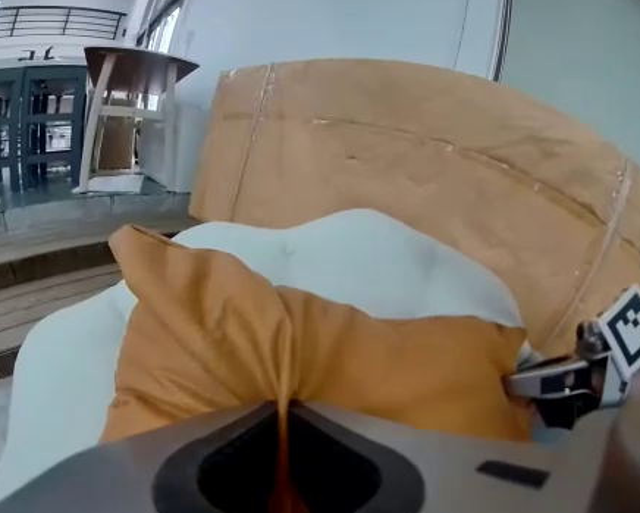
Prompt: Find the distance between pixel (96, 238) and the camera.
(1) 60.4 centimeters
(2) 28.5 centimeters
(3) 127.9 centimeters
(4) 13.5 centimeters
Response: 1

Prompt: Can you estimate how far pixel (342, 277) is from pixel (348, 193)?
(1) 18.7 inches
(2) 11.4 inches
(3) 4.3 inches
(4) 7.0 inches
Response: 1

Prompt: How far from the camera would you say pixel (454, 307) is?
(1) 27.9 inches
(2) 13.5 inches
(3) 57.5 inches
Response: 2

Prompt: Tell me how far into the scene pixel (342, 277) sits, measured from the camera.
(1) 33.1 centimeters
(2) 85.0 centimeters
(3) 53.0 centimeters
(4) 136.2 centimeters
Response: 1

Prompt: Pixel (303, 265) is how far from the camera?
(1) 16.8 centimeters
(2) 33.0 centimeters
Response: 2

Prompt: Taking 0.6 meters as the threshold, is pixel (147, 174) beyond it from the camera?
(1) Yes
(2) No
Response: 1

